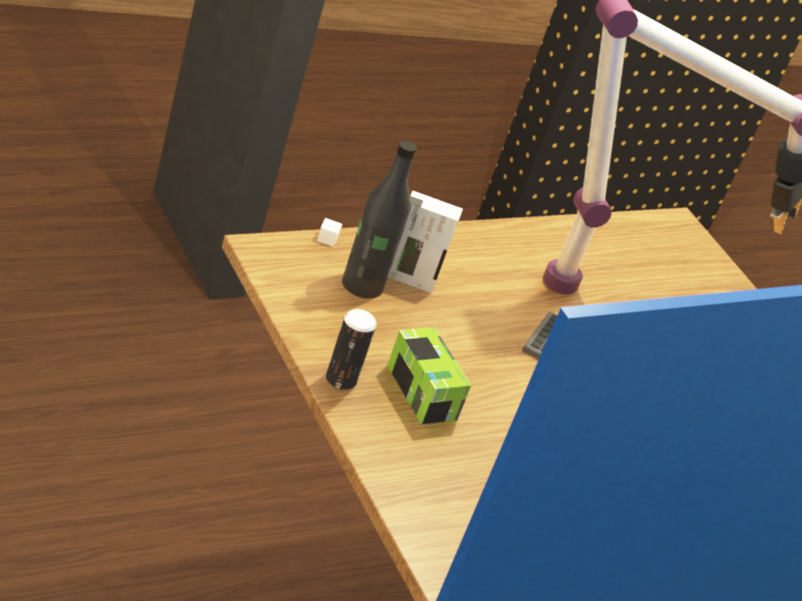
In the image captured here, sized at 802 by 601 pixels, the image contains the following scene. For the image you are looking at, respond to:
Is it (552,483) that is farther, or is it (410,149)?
(410,149)

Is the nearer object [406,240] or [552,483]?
[552,483]

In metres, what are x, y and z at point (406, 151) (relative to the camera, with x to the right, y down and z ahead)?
(0.010, -0.246, 2.687)

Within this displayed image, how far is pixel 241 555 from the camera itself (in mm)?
3538

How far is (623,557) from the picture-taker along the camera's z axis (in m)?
2.396

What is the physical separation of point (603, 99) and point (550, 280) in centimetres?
40.0

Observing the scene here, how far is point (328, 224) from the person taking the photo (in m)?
2.933

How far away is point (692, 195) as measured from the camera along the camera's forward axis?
488.9 centimetres

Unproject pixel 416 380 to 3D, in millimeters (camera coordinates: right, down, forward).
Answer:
(25, 130, 2634)

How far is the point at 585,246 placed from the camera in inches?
116.92

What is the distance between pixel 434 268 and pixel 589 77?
5.403ft

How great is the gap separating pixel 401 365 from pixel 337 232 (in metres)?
0.356

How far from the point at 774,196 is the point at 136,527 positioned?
1523mm

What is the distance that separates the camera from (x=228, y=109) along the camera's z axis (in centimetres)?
398.1

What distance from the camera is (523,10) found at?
565.0 cm

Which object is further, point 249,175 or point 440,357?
point 249,175

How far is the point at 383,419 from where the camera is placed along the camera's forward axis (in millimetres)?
2615
